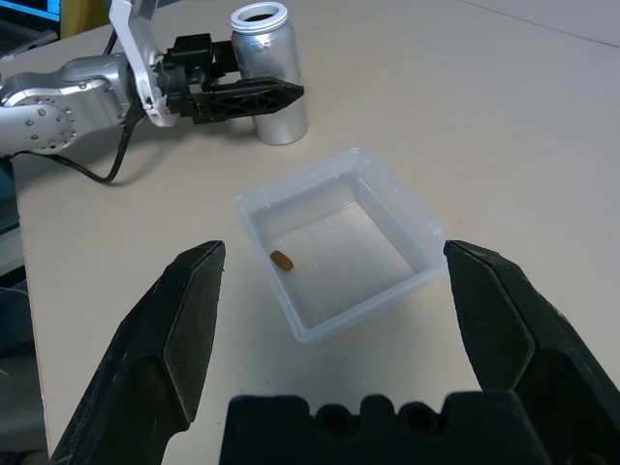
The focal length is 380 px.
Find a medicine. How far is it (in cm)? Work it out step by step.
Position in the image: (282, 260)
Opposite edges: (272, 253), (291, 268)
Size in the image = sqrt((291 - 272)^2 + (268 - 253)^2) = 24 px
True size ≈ 2.0 cm
Depth = focal length * true size / size in the image = 380 * 2.0 / 24 = 31.7 cm
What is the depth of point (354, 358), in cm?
24.6
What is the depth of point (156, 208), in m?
0.362
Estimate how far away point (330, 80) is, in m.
0.475
